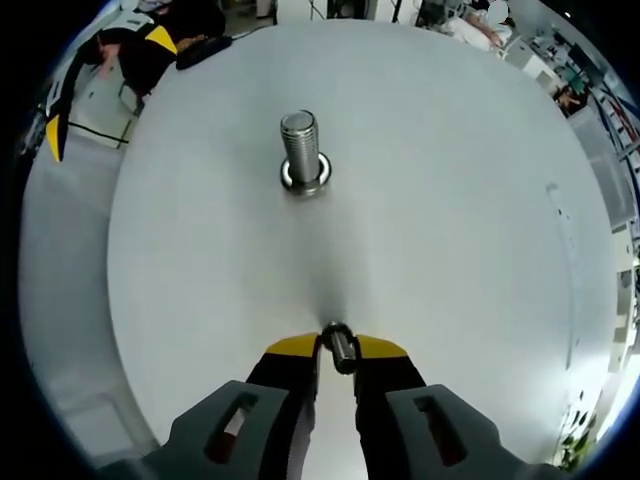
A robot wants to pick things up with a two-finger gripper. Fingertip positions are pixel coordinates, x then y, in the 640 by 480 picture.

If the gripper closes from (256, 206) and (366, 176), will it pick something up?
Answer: No

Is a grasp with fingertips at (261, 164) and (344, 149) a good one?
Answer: Yes

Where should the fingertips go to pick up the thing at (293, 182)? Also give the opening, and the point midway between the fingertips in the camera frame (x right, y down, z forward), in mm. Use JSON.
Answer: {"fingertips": [[269, 161], [336, 151]], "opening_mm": 41, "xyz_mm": [-15, -53, 119]}

